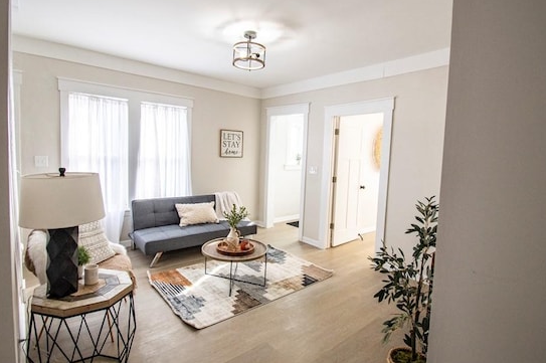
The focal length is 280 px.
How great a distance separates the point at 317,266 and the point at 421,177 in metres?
1.65

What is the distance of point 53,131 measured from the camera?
3.24 metres

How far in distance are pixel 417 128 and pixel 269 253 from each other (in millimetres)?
2500

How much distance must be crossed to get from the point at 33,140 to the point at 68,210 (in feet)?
8.30

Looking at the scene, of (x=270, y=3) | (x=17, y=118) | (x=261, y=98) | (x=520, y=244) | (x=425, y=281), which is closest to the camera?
(x=520, y=244)

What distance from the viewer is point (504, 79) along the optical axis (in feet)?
1.99

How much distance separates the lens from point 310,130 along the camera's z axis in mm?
4540

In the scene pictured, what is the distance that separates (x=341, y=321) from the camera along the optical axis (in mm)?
2540

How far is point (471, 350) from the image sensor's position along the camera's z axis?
26.6 inches

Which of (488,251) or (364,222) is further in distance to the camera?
(364,222)

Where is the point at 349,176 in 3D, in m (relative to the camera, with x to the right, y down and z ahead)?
(1.21, -0.08, 4.63)

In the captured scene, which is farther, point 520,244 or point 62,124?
point 62,124

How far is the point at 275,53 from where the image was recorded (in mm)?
3298

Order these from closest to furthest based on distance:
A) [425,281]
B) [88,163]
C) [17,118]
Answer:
1. [425,281]
2. [17,118]
3. [88,163]

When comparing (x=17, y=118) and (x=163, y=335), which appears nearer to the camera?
(x=163, y=335)

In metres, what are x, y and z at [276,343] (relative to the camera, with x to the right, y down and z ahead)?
(0.02, 1.23, 2.19)

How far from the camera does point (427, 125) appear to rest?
329 cm

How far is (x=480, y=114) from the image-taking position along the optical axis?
2.12 ft

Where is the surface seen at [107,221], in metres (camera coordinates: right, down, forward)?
(-2.22, 0.53, 3.70)

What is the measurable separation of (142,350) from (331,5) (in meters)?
2.90

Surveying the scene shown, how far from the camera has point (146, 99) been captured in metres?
3.94

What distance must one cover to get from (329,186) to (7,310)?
3.99 meters

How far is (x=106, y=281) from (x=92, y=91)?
2732mm
